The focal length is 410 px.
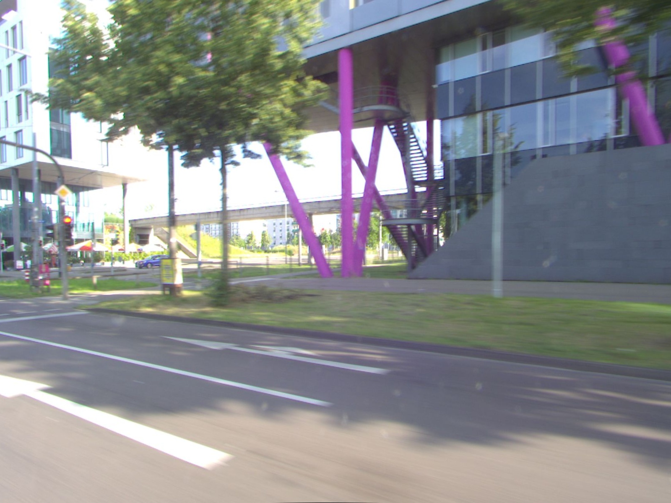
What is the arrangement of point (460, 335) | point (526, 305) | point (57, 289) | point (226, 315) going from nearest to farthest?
point (460, 335) < point (226, 315) < point (526, 305) < point (57, 289)

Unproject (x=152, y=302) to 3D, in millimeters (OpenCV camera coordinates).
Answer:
(-5646, 1512, 12518)

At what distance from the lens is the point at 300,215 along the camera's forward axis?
23851 mm

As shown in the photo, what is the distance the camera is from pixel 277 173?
24650 millimetres

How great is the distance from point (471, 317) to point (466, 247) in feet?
32.3

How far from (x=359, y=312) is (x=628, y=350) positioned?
553 centimetres

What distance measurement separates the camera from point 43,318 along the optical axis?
1071 cm

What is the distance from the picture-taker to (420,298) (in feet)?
42.2

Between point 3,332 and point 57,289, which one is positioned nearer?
point 3,332

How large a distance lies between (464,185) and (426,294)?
31.3ft

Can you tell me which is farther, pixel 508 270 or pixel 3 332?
pixel 508 270

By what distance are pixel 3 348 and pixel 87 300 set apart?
8.01 metres

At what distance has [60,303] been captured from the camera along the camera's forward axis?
13838mm

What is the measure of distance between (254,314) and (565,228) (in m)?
13.3

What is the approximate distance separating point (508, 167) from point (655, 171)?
5.86m

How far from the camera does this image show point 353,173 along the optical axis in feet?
73.4

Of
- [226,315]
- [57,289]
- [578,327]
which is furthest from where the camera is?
[57,289]

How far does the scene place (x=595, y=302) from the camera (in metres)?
11.2

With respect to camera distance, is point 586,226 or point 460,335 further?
point 586,226

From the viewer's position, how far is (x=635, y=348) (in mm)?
6525

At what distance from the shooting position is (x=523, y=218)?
1761cm

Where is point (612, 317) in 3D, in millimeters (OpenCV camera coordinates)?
(6177, 1423, 9339)

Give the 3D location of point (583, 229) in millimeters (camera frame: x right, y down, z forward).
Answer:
(9741, -826, 16499)
